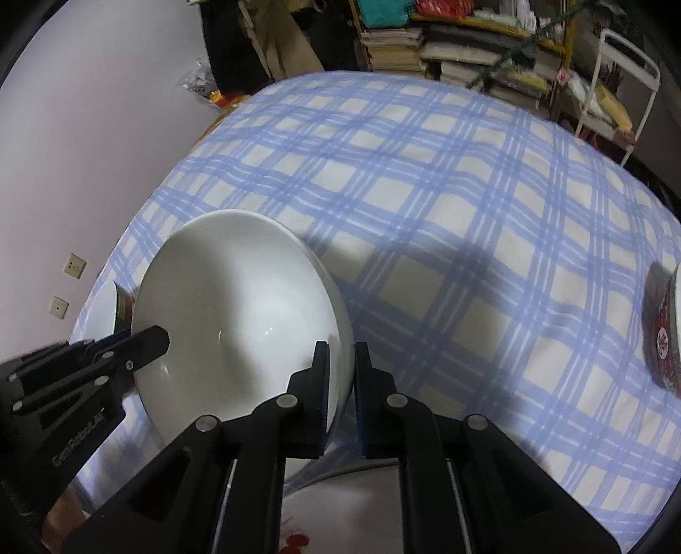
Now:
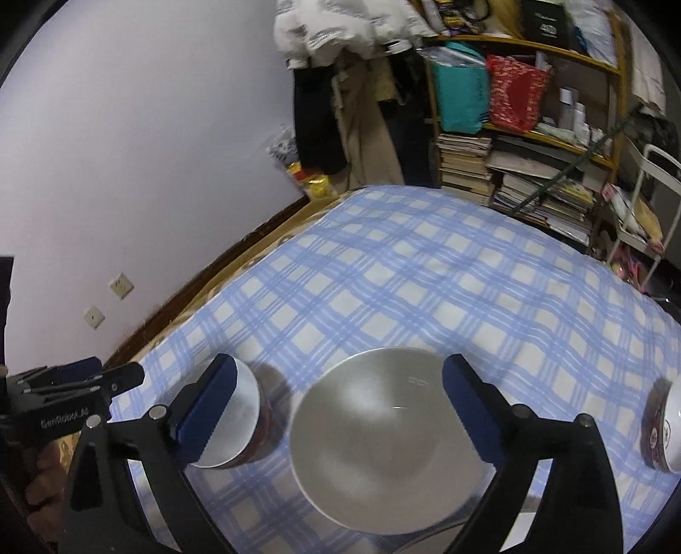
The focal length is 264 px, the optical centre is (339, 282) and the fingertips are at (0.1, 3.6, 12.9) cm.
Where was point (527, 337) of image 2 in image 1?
[445, 188]
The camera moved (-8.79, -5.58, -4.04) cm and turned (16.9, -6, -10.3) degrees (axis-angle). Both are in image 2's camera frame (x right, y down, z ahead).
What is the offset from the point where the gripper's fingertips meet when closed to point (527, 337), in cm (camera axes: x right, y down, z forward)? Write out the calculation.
Same point in image 1: (445, 188)
Lens distortion: too large to triangulate
Estimated depth ≈ 21.0 cm
Right of the camera ≈ 18.8 cm
Down from the camera ≈ 5.5 cm
Offset = (right, down, depth) − fingertips = (18.8, 5.5, 21.0) − (0.1, 3.6, 12.9) = (18.7, 1.9, 8.1) cm
If I closed now, would that point be between the fingertips? no
